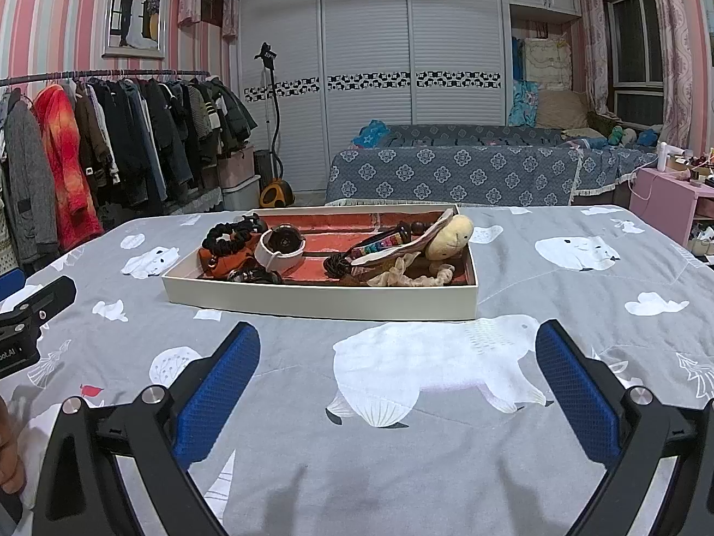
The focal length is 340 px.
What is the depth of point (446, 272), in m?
0.33
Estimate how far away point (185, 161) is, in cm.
171.8
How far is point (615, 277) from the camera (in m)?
0.31
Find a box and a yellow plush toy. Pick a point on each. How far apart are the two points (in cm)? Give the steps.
Box: at (454, 303), depth ≈ 27.5 cm
Yellow plush toy: at (454, 236), depth ≈ 32.8 cm
Gap in the image plane ≈ 5.5 cm
Depth gap = 32.8 − 27.5 = 5.3 cm
Straight-line distance = √(gap in the image plane² + depth gap²) = √(5.5² + 5.3²) = 7.6 cm
